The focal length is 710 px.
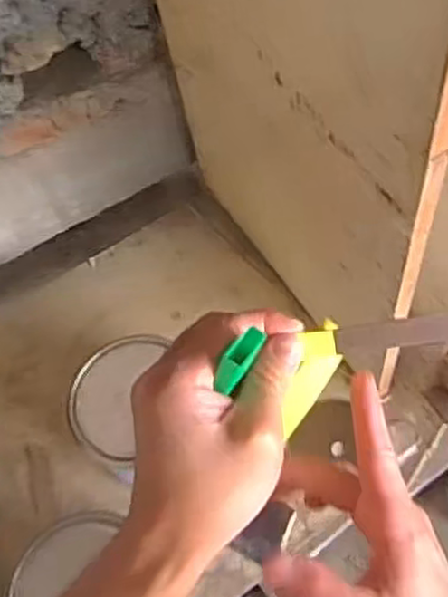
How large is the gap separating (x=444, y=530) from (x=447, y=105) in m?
1.193

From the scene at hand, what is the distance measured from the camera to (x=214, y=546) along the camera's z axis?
333mm

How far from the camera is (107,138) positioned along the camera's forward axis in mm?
827

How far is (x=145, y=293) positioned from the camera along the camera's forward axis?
87.5 centimetres

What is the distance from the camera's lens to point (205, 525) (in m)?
0.328

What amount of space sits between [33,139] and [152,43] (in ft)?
0.530

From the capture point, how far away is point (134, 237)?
0.908m

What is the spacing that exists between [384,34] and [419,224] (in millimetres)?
140

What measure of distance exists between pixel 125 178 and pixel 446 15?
653 millimetres

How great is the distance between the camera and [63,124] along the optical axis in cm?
78.2

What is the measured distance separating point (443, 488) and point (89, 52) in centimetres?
103.2

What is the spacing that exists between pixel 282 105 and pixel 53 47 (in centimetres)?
30.4

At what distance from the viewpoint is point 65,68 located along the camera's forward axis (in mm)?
737

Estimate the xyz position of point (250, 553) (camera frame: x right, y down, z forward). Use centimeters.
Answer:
(3.1, 25.1, 74.2)

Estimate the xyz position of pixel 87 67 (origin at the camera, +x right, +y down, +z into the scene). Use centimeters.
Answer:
(-14.1, -24.5, 75.0)

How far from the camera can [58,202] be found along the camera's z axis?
870 mm

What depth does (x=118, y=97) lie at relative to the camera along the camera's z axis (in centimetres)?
78.8

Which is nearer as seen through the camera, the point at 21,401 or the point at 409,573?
the point at 409,573

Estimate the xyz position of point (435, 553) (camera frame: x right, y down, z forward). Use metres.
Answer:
(0.106, 0.126, 0.354)
